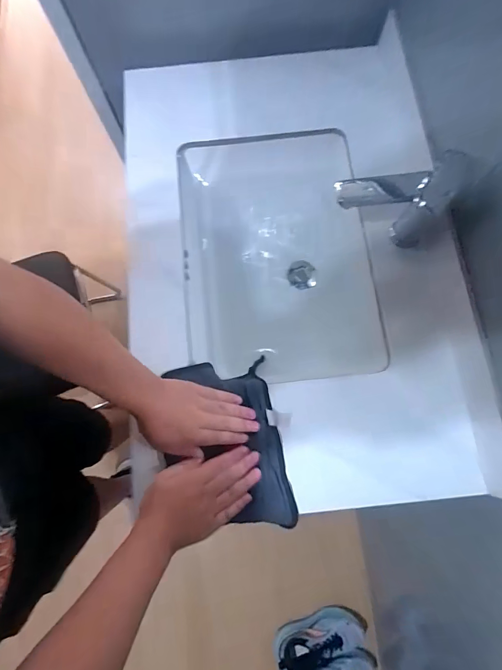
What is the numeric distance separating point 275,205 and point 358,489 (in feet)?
1.719

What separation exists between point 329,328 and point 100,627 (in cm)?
55.3

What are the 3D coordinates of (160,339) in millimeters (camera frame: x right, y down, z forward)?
(-144, 7, 543)

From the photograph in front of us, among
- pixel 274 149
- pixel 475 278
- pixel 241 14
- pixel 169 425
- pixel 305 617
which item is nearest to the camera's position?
pixel 169 425

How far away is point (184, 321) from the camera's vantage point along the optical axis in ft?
1.752

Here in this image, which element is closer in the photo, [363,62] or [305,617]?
[363,62]

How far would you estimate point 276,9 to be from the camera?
0.685 metres

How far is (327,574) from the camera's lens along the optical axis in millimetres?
1117

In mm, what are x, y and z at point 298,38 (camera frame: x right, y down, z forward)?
(103, -645, 739)

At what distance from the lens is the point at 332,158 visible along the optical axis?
2.068 feet

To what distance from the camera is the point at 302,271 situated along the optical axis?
684 millimetres

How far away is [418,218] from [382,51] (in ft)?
1.188

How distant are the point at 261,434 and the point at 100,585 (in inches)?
9.65

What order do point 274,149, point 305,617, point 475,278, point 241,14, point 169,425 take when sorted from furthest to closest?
point 305,617 > point 241,14 > point 274,149 > point 475,278 > point 169,425

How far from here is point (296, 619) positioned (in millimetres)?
1099

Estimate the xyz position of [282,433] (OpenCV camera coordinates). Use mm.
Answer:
(45, 143, 493)

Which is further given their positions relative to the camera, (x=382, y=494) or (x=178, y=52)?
(x=178, y=52)

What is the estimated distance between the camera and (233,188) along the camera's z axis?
665mm

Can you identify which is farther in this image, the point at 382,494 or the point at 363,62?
the point at 363,62

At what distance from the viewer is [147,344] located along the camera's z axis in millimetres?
547

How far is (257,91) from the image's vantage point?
2.361 feet

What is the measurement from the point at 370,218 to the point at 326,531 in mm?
1064

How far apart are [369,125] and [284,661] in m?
1.475
